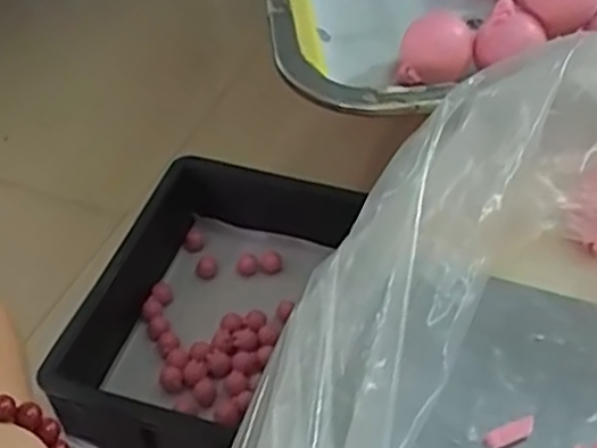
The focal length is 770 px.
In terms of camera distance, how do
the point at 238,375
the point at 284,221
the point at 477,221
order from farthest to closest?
the point at 284,221
the point at 238,375
the point at 477,221

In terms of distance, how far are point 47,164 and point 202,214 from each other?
1.39 meters

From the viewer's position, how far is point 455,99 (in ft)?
0.88

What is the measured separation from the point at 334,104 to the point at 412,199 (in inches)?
2.76

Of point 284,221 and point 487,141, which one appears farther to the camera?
point 284,221

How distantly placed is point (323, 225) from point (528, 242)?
2.660 feet

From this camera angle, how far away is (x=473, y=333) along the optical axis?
24.1 centimetres

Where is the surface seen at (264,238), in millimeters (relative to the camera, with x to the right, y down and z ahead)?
(-51, 21, 1130)

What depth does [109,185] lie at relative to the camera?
92.41 inches

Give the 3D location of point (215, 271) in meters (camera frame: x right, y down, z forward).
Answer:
(-0.117, 0.067, 1.077)

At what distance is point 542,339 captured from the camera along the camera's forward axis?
0.24 metres

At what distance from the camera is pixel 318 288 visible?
23.9 centimetres

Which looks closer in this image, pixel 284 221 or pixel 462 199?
pixel 462 199

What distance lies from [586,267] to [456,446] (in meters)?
0.08

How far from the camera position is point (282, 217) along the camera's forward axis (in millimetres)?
1090

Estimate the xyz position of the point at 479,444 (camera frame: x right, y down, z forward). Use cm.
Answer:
(5.1, 6.2, 21.7)

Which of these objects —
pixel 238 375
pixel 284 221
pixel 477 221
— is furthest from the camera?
pixel 284 221

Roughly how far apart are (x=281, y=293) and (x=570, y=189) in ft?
2.72

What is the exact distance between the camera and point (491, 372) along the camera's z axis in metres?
0.23

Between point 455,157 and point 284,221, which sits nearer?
point 455,157

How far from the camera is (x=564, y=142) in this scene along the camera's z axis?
258 mm

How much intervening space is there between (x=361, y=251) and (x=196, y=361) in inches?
30.00

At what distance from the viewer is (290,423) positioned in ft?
0.67
